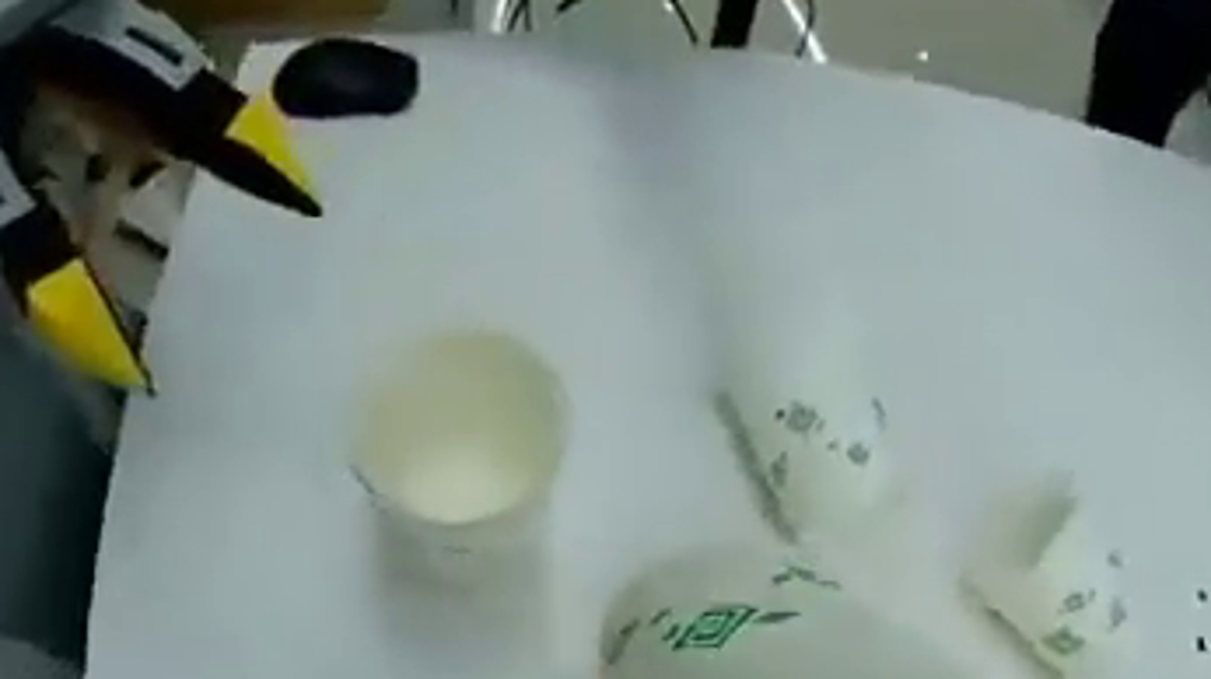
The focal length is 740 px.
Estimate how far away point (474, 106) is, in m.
0.460
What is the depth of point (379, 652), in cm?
27.4
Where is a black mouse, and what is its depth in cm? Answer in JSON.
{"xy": [337, 75], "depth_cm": 43.2}
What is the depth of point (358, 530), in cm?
30.0
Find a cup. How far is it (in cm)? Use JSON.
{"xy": [463, 425], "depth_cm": 23.7}
